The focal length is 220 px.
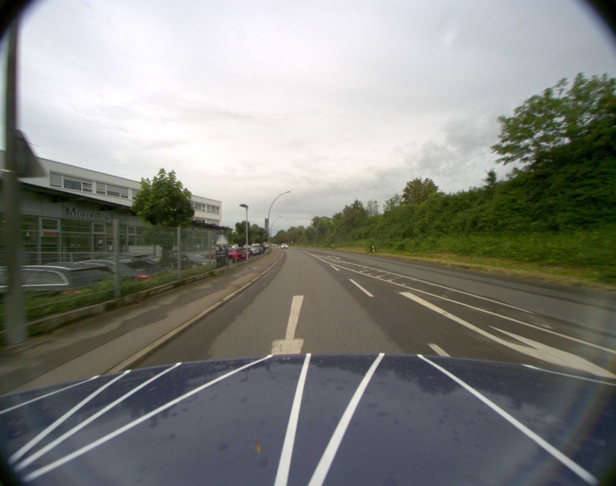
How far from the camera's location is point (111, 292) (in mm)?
5116

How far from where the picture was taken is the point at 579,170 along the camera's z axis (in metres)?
9.77

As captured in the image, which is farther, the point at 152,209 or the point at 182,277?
the point at 152,209

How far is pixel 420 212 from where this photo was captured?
73.8 ft

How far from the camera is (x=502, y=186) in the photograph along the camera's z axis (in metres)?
15.1

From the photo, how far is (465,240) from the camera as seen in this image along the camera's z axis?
14737 millimetres

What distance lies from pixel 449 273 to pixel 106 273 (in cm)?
1334

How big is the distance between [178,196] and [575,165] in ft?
62.4

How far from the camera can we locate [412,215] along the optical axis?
958 inches

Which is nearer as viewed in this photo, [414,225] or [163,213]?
[163,213]

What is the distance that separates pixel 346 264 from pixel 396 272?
4.64 m

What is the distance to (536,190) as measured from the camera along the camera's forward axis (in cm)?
1094

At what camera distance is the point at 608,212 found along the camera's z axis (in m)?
8.63

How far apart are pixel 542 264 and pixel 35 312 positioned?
15944 millimetres

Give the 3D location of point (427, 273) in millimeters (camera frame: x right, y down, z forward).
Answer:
(6080, 1440, 11113)

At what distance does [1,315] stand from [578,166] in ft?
64.6

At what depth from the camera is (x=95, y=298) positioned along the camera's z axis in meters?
4.91

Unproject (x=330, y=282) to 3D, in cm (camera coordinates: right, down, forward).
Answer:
(94, 159, 935)

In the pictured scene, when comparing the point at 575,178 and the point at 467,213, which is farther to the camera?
the point at 467,213

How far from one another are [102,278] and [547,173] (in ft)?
57.7

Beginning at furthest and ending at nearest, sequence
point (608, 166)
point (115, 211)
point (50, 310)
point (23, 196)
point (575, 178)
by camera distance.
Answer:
point (115, 211), point (23, 196), point (575, 178), point (608, 166), point (50, 310)

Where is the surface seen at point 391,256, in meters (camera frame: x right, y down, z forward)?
(8.01, 1.10, 21.06)

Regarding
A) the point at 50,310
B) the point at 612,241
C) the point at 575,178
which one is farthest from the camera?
the point at 575,178
